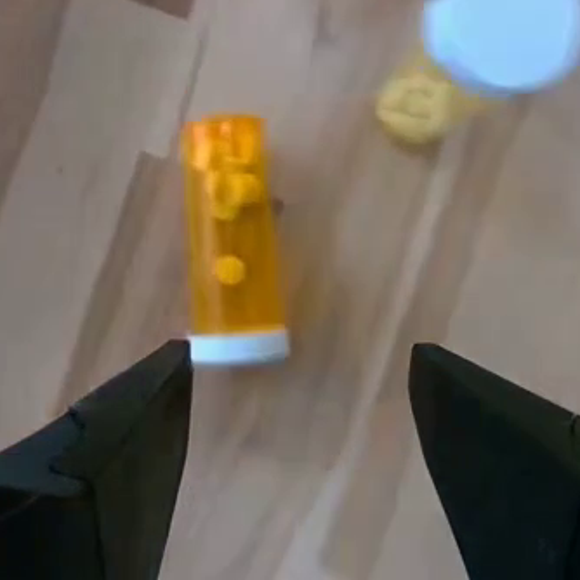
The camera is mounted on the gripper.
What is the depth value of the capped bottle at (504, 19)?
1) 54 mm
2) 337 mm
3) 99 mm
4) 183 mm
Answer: 3
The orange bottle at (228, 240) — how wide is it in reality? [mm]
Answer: 24 mm.
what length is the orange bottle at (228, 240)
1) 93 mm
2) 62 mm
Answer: 2
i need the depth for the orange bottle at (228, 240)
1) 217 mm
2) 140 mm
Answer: 2
